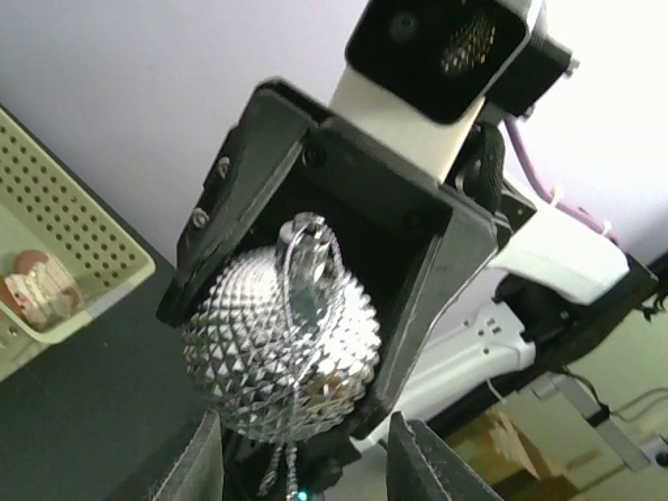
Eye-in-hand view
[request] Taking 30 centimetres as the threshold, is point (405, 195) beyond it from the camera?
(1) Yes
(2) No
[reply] 2
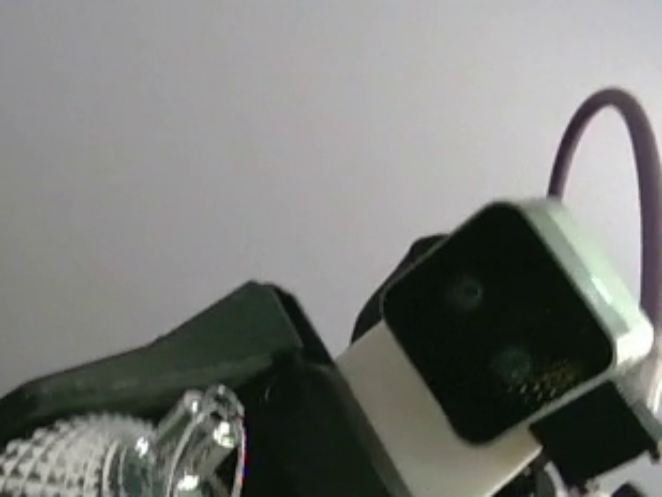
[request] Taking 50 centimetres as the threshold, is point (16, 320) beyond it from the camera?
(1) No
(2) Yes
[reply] 2
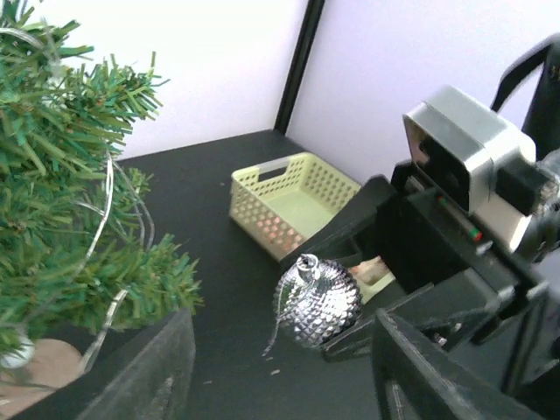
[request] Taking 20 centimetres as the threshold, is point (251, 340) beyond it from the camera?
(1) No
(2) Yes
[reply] 2
